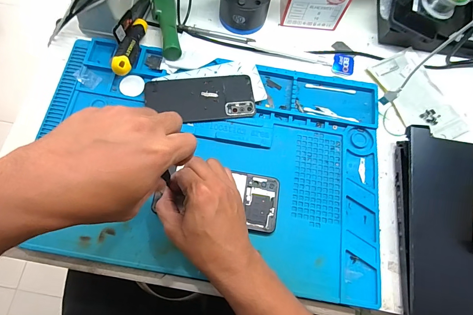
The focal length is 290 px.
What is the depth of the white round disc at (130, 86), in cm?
43.5
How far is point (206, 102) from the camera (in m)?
0.417
